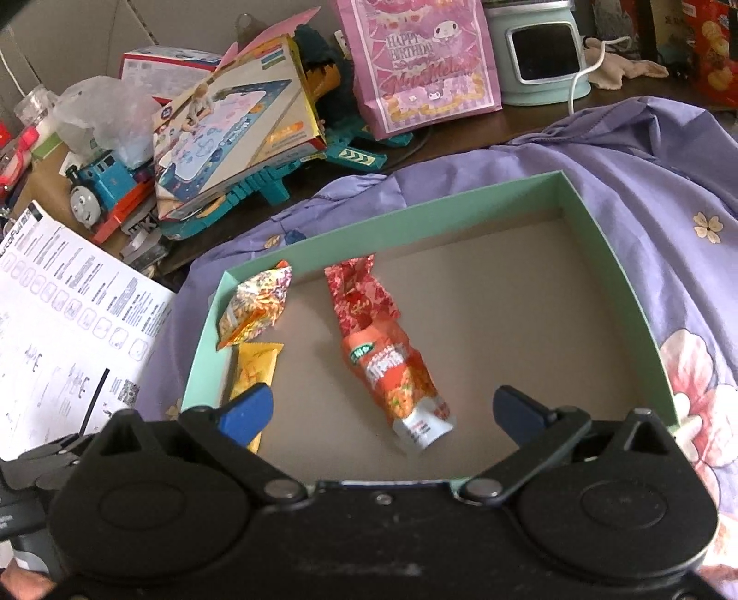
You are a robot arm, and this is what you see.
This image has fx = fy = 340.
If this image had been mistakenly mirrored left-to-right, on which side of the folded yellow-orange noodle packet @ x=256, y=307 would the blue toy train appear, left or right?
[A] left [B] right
B
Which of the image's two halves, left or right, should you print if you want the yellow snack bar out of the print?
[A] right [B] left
A
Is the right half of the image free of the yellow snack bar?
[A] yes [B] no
A
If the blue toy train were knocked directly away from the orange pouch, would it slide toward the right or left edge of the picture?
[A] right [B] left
B
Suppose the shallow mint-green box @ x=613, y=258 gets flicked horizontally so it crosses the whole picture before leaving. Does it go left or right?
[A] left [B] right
A
